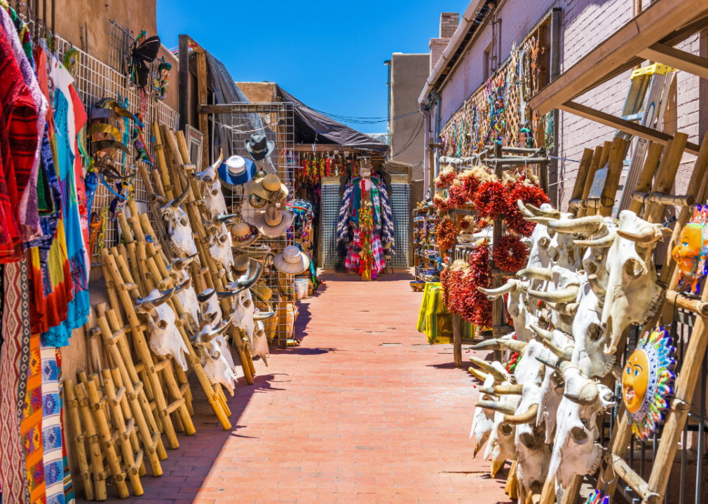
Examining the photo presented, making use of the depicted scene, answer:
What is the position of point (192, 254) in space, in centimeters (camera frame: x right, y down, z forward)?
(-142, 2, 512)

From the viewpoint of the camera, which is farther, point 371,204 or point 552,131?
point 371,204

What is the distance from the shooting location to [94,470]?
11.1 feet

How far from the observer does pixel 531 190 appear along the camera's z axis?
15.5 feet

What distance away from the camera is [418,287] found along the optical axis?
13.4 metres

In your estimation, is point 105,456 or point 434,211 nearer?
point 105,456

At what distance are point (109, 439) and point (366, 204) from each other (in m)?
12.6

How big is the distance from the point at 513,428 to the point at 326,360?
397 cm

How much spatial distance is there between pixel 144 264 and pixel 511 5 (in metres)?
6.38

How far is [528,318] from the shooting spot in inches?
154

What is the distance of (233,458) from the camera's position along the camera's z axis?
13.3 ft

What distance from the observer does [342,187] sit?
16.4m

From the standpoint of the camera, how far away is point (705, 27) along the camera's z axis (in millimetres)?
3021

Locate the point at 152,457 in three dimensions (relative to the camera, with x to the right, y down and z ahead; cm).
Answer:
(-129, 132, 374)

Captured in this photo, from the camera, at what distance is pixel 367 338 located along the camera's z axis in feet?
27.3

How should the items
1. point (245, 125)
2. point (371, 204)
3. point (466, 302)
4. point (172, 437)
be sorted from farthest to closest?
point (371, 204)
point (245, 125)
point (466, 302)
point (172, 437)

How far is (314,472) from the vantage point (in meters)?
3.81

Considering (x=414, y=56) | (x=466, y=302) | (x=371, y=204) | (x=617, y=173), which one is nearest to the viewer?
(x=617, y=173)

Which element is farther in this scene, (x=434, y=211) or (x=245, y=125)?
(x=434, y=211)

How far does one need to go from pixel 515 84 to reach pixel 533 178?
8.72 feet

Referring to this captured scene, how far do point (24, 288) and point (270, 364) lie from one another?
4528 millimetres

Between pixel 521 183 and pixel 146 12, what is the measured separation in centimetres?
384

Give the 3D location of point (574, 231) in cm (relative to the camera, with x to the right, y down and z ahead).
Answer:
(108, -10, 285)
